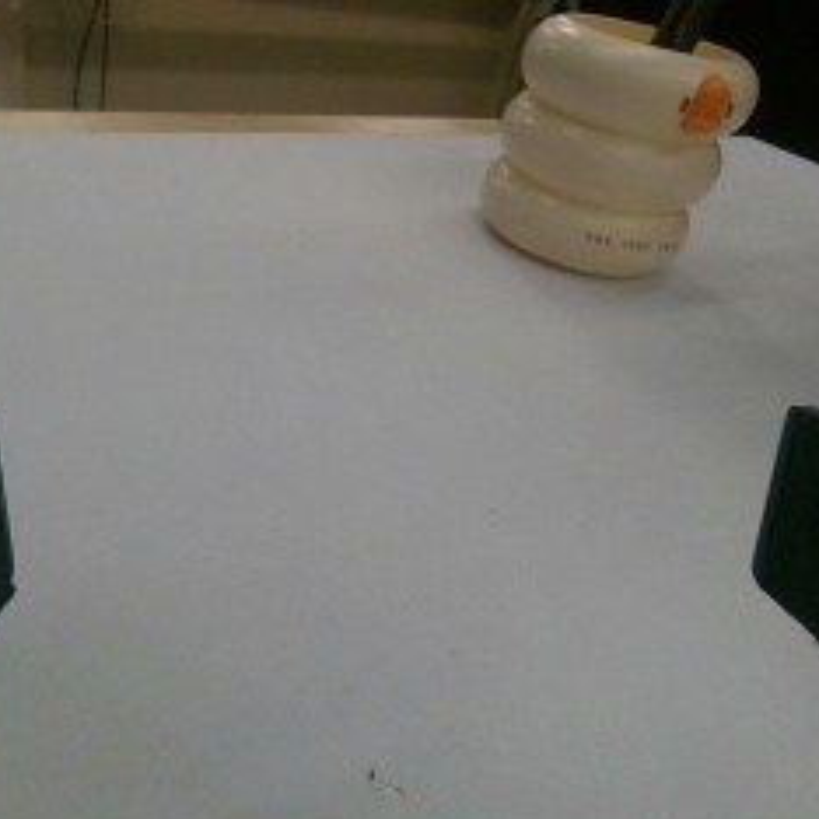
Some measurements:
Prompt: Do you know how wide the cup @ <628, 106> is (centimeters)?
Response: about 10.0 cm

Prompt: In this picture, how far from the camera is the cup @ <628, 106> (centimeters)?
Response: about 31.4 cm

